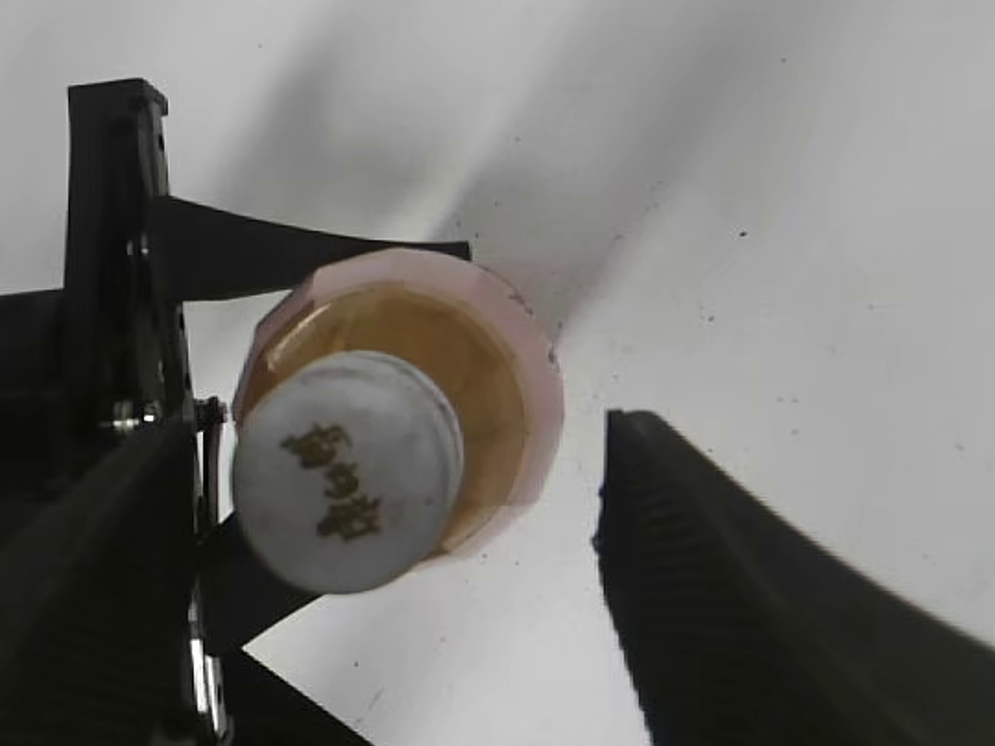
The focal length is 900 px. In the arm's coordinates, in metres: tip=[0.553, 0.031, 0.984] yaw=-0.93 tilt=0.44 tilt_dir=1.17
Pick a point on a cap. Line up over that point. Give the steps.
Cap: at (346, 497)
Where the gripper would land: (400, 485)
Error right in the image: about -0.004 m
Error up in the image: about 0.001 m
Image right, in the arm's axes = (cos(yaw), sin(yaw)) = (cos(-0.93), sin(-0.93)) = (0.598, -0.802)
Image up, in the arm's axes = (-sin(yaw), cos(yaw)) = (0.802, 0.598)
Move = error right * image right + error up * image up = -0.004 * (0.598, -0.802) + 0.001 * (0.802, 0.598) = (-0.002, 0.004) m
New position = tip + move = (0.553, 0.031) + (-0.002, 0.004) = (0.551, 0.035) m
Distance to move = sqrt((-0.002)^2 + 0.004^2) = 0.004 m
Lined up before moving (within 0.02 m)? 0.004 < 0.02, so yes
